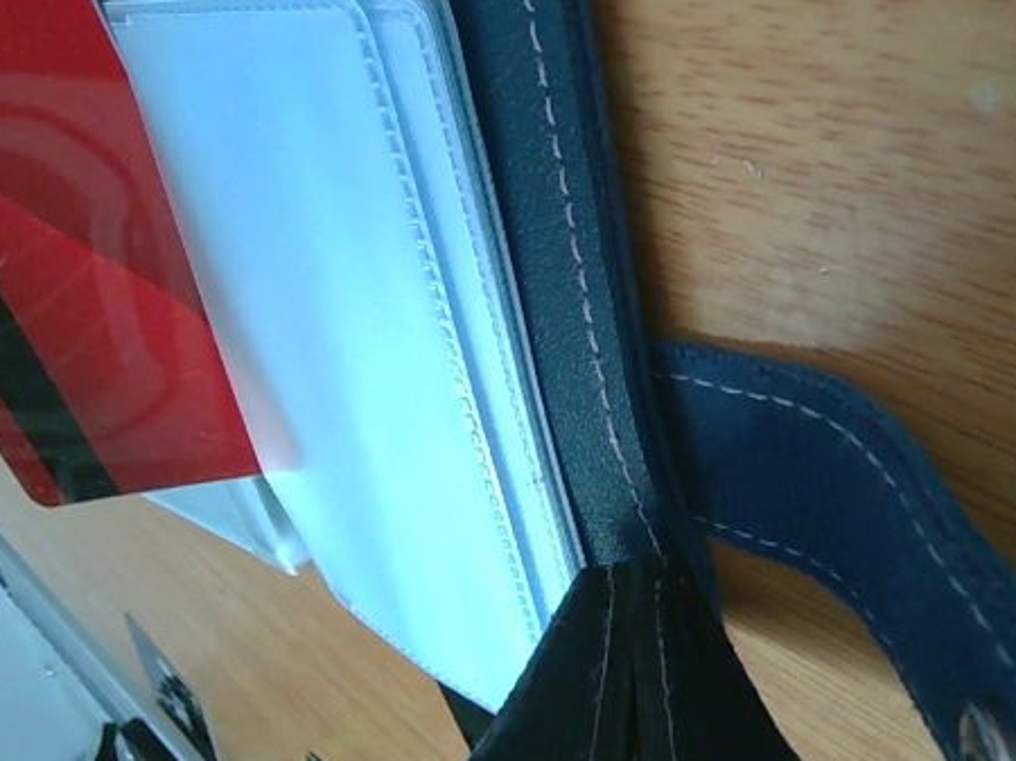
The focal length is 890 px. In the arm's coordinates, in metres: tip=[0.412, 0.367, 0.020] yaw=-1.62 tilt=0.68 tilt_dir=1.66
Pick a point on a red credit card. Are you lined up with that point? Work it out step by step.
Red credit card: at (84, 360)
Spot straight below the gripper: (667, 577)
Gap right in the picture: about -0.088 m
Gap up in the picture: about 0.004 m
Picture right, in the arm's axes = (cos(yaw), sin(yaw)) = (cos(-1.62), sin(-1.62)) = (-0.049, -0.999)
Picture up, in the arm's axes = (-sin(yaw), cos(yaw)) = (0.999, -0.049)
Move = gap right * picture right + gap up * picture up = -0.088 * (-0.049, -0.999) + 0.004 * (0.999, -0.049) = (0.008, 0.088) m
New position = tip + move = (0.412, 0.367) + (0.008, 0.088) = (0.420, 0.455) m
Distance to move = sqrt(0.008^2 + 0.088^2) = 0.088 m
Lined up (within 0.02 m)? 0.088 >= 0.02, so no
